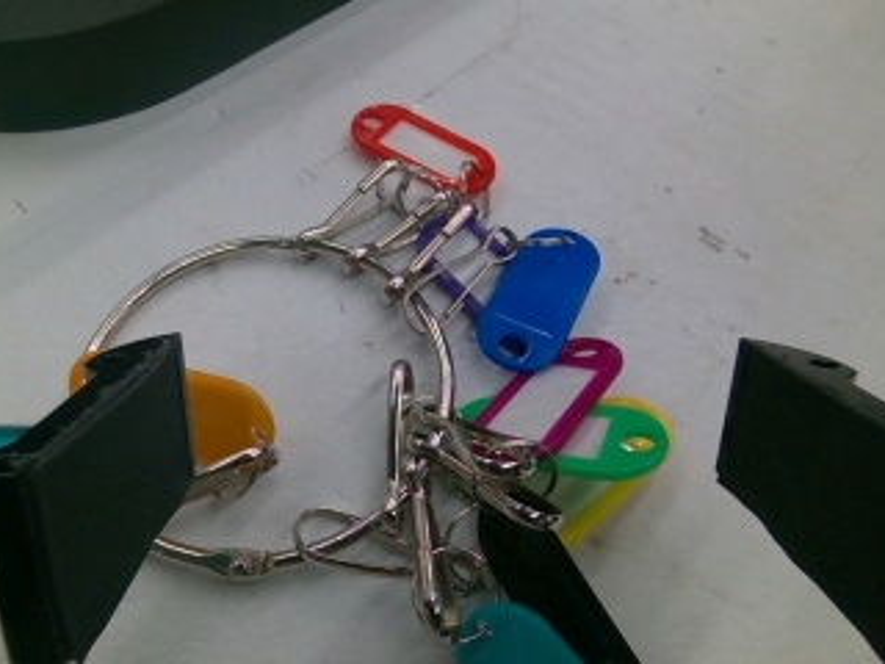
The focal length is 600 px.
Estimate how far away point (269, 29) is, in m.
0.204
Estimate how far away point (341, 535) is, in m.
0.127
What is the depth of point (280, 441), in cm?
14.0
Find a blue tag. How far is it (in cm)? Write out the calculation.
Pixel: (548, 278)
Edges: (499, 279), (576, 318)
Size in pixels = √((576 - 499)² + (318 - 279)²) = 86 px
Actual size ≈ 2.2 cm
Distance from the camera = focal length · actual size / size in pixels = 600 · 2.2 / 86 = 15.3 cm
